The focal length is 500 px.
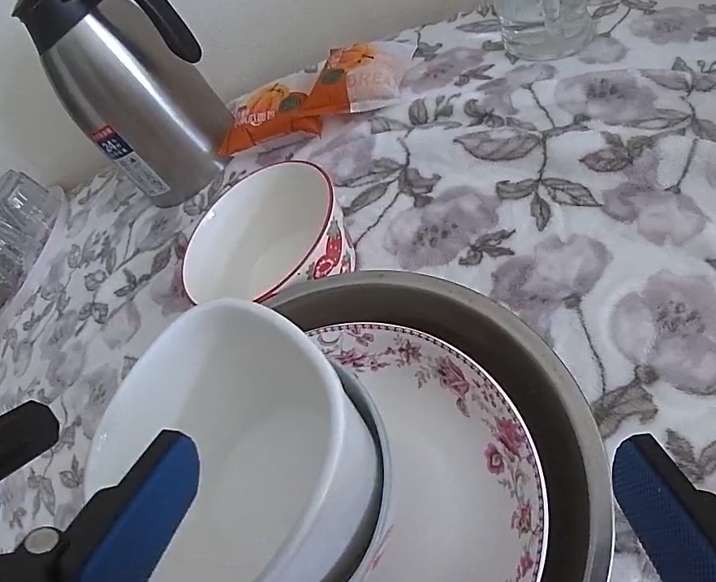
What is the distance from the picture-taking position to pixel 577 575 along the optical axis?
13.5 centimetres

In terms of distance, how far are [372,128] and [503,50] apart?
14.0cm

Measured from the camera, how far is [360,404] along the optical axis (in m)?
0.169

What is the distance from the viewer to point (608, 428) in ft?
0.680

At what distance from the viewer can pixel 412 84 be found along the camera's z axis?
0.413 m

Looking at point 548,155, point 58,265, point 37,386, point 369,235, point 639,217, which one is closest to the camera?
point 639,217

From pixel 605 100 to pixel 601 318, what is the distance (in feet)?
0.582

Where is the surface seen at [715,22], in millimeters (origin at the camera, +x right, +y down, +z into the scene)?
(303, -236, 302)

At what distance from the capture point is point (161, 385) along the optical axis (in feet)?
0.610

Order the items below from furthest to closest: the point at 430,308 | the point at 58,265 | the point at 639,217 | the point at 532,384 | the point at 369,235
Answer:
the point at 58,265, the point at 369,235, the point at 639,217, the point at 430,308, the point at 532,384

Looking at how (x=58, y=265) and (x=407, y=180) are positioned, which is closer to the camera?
(x=407, y=180)

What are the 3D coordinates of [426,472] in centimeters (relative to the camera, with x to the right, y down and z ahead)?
(3.0, 8.1, 21.1)

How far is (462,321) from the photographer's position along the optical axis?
0.208 m

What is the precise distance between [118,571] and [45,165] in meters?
0.789

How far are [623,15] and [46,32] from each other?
518mm

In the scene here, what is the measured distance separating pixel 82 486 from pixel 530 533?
1.161 ft

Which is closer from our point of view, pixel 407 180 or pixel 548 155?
pixel 548 155

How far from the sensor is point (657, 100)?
28.7 centimetres

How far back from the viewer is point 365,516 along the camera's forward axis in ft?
0.470

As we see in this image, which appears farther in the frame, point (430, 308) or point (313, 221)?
point (313, 221)

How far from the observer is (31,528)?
1.142 feet

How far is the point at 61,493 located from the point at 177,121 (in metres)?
0.354

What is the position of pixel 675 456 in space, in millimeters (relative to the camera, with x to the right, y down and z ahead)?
(143, 77, 185)
